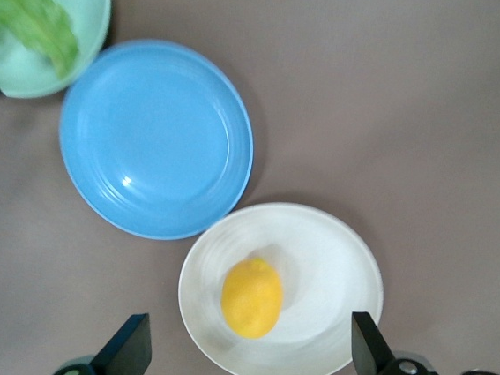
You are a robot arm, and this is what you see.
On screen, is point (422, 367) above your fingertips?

No.

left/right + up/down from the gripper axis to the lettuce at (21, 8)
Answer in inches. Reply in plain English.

Aligning the claw with the lettuce at (21, 8) in the gripper's own frame takes 9.2 inches left and 8.7 inches up.

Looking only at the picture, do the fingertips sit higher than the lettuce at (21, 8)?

No.

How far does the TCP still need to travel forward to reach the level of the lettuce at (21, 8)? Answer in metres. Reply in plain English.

Depth-wise, along the approach, the lettuce at (21, 8) lies in front of the fingers by 0.195 metres.

